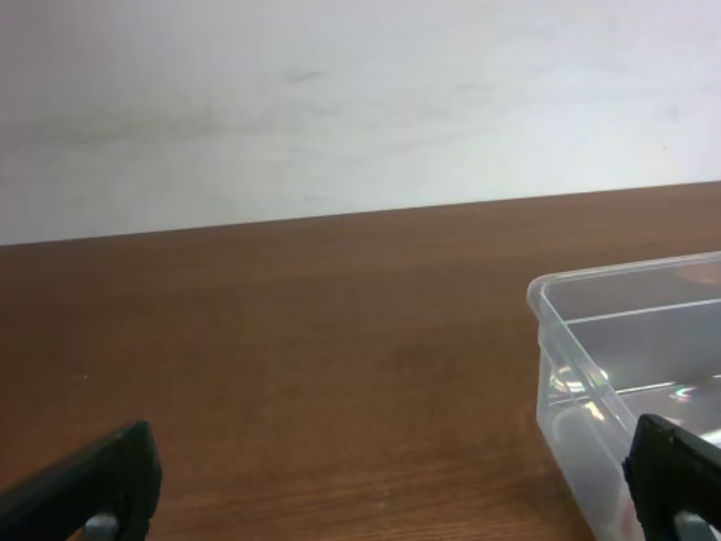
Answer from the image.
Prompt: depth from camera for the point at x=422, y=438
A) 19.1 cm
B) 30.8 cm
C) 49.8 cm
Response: B) 30.8 cm

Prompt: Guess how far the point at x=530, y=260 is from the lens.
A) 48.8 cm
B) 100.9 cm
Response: A) 48.8 cm

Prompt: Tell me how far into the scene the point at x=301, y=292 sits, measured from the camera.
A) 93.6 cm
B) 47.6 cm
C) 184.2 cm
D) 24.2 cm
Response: B) 47.6 cm

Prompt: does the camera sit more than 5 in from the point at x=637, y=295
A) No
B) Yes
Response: B) Yes

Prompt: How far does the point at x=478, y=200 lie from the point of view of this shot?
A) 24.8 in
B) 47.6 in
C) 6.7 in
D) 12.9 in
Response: A) 24.8 in

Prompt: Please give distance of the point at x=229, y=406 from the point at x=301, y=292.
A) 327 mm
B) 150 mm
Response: B) 150 mm

